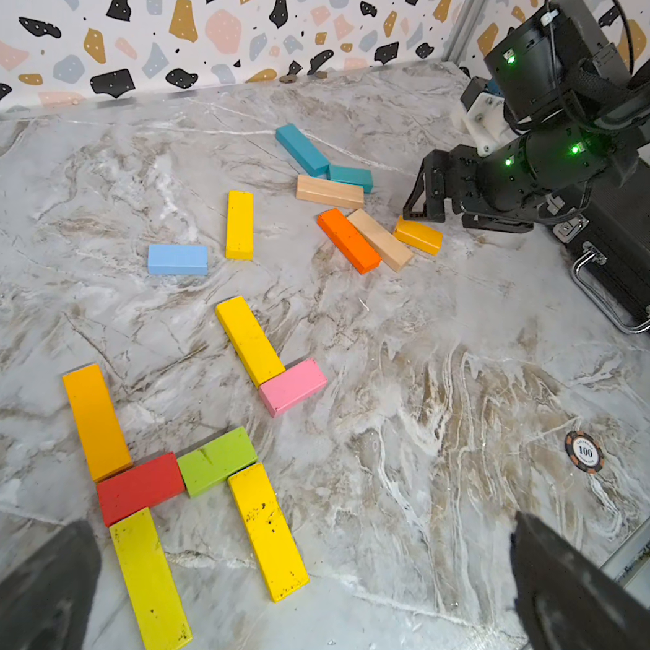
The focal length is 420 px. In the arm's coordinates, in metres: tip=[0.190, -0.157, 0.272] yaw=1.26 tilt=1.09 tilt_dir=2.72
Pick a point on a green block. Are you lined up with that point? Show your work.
Green block: at (225, 456)
Spot straight below the gripper: (229, 593)
Offset right in the picture ≈ -0.014 m
Offset up in the picture ≈ 0.088 m
Picture right, in the arm's axes = (cos(yaw), sin(yaw)) = (cos(1.26), sin(1.26)) = (0.306, 0.952)
Picture up, in the arm's axes = (-sin(yaw), cos(yaw)) = (-0.952, 0.306)
Move = offset right · picture right + offset up · picture up = -0.014 · (0.306, 0.952) + 0.088 · (-0.952, 0.306) = (-0.088, 0.014) m
Target = tip + move = (0.190, -0.157) + (-0.088, 0.014) = (0.102, -0.143) m
Distance to move = √((-0.088)² + 0.014²) = 0.089 m
Lined up (within 0.02 m)? 0.089 ≥ 0.02, so no
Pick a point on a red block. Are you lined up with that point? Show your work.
Red block: at (146, 485)
Spot straight below the gripper: (229, 593)
Offset right in the picture ≈ -0.071 m
Offset up in the picture ≈ 0.064 m
Picture right, in the arm's axes = (cos(yaw), sin(yaw)) = (cos(1.26), sin(1.26)) = (0.306, 0.952)
Picture up, in the arm's axes = (-sin(yaw), cos(yaw)) = (-0.952, 0.306)
Move = offset right · picture right + offset up · picture up = -0.071 · (0.306, 0.952) + 0.064 · (-0.952, 0.306) = (-0.083, -0.048) m
Target = tip + move = (0.190, -0.157) + (-0.083, -0.048) = (0.107, -0.205) m
Distance to move = √((-0.083)² + (-0.048)²) = 0.096 m
Lined up (within 0.02 m)? 0.096 ≥ 0.02, so no
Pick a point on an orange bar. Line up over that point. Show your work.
Orange bar: at (340, 229)
Spot straight below the gripper: (229, 593)
Offset right in the picture ≈ 0.096 m
Offset up in the picture ≈ 0.342 m
Picture right, in the arm's axes = (cos(yaw), sin(yaw)) = (cos(1.26), sin(1.26)) = (0.306, 0.952)
Picture up, in the arm's axes = (-sin(yaw), cos(yaw)) = (-0.952, 0.306)
Move = offset right · picture right + offset up · picture up = 0.096 · (0.306, 0.952) + 0.342 · (-0.952, 0.306) = (-0.296, 0.196) m
Target = tip + move = (0.190, -0.157) + (-0.296, 0.196) = (-0.106, 0.039) m
Distance to move = √((-0.296)² + 0.196²) = 0.355 m
Lined up before the move (within 0.02 m)? 0.355 ≥ 0.02, so no
